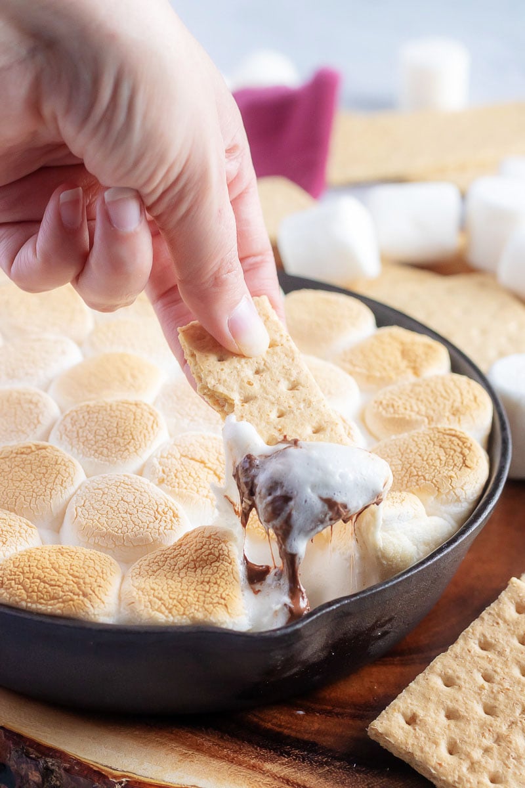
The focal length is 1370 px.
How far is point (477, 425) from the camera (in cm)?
37.6
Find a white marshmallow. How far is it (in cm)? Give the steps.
Position in the image: (330, 241)
Endpoints: (277, 240), (376, 243)
Size in pixels = sqrt((376 - 277)^2 + (243 - 240)^2) = 99 px
Physical size ≈ 3.6 cm
Depth = focal length * physical size / size in pixels = 1370 * 3.6 / 99 = 49.8 cm
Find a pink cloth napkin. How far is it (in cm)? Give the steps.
Position in the image: (292, 129)
Endpoints: (291, 178), (293, 87)
Size in pixels = sqrt((293 - 291)^2 + (178 - 87)^2) = 91 px
Physical size ≈ 4.1 cm
Depth = focal length * physical size / size in pixels = 1370 * 4.1 / 91 = 61.7 cm
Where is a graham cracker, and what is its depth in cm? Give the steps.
Position in the image: (262, 383)
Endpoints: (178, 330), (348, 440)
Size in pixels = sqrt((348 - 178)^2 + (440 - 330)^2) = 202 px
Physical size ≈ 5.0 cm
Depth = focal length * physical size / size in pixels = 1370 * 5.0 / 202 = 33.9 cm
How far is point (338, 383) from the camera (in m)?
0.386
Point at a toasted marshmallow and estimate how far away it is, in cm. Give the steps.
Position in the image: (430, 407)
Endpoints: (364, 410), (490, 404)
Size in pixels = sqrt((490 - 364)^2 + (410 - 404)^2) = 126 px
Physical size ≈ 3.5 cm
Depth = focal length * physical size / size in pixels = 1370 * 3.5 / 126 = 38.1 cm
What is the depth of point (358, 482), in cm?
31.0
